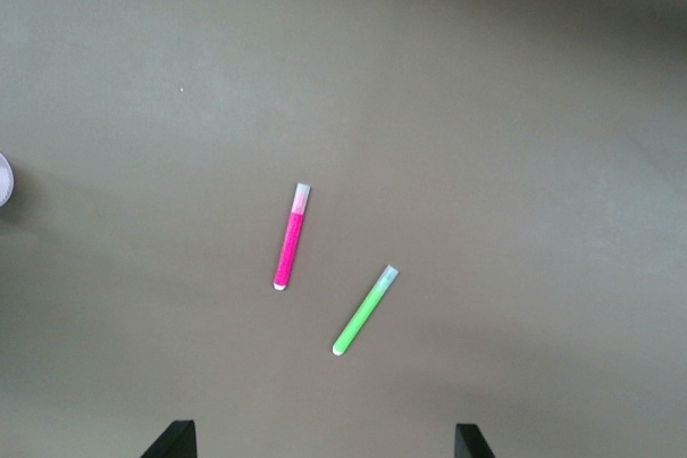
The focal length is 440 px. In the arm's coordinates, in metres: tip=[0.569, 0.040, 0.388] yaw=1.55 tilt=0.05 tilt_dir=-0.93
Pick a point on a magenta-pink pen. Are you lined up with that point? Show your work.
Magenta-pink pen: at (282, 277)
Where the gripper would land: (360, 276)
Gap right in the image ≈ -0.097 m
Gap up in the image ≈ -0.001 m
Image right, in the arm's axes = (cos(yaw), sin(yaw)) = (cos(1.55), sin(1.55)) = (0.021, 1.000)
Image up, in the arm's axes = (-sin(yaw), cos(yaw)) = (-1.000, 0.021)
Move = gap right × image right + gap up × image up = -0.097 × (0.021, 1.000) + (-0.001) × (-1.000, 0.021) = (-0.001, -0.097) m
Goal = tip + move = (0.569, 0.040) + (-0.001, -0.097) = (0.568, -0.057) m
Distance to move = √((-0.001)² + (-0.097)²) = 0.097 m
Lined up (within 0.02 m)? 0.097 ≥ 0.02, so no
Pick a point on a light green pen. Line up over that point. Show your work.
Light green pen: at (375, 294)
Where the gripper would land: (360, 276)
Gap right in the image ≈ 0.018 m
Gap up in the image ≈ -0.023 m
Image right, in the arm's axes = (cos(yaw), sin(yaw)) = (cos(1.55), sin(1.55)) = (0.021, 1.000)
Image up, in the arm's axes = (-sin(yaw), cos(yaw)) = (-1.000, 0.021)
Move = gap right × image right + gap up × image up = 0.018 × (0.021, 1.000) + (-0.023) × (-1.000, 0.021) = (0.023, 0.018) m
Goal = tip + move = (0.569, 0.040) + (0.023, 0.018) = (0.592, 0.058) m
Distance to move = √(0.023² + 0.018²) = 0.029 m
Lined up before the move (within 0.02 m)? 0.029 ≥ 0.02, so no
